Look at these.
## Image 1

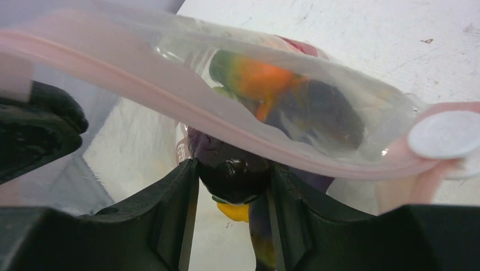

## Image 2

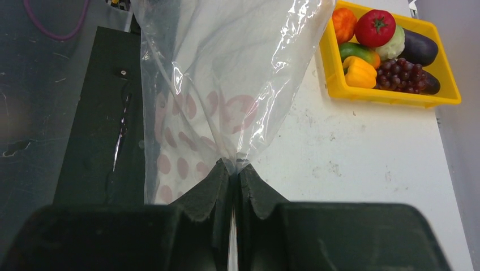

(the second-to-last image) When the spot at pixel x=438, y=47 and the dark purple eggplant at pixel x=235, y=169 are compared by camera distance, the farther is the spot at pixel x=438, y=47.
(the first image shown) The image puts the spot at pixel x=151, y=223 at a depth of 6.5 cm.
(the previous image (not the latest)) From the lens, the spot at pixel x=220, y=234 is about 31.6 cm away.
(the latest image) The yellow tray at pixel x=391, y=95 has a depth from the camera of 54.1 cm.
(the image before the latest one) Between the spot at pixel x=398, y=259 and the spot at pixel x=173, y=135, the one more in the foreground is the spot at pixel x=398, y=259.
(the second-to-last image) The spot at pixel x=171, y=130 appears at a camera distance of 42.2 cm.
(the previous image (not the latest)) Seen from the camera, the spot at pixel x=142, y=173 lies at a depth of 42.0 cm.
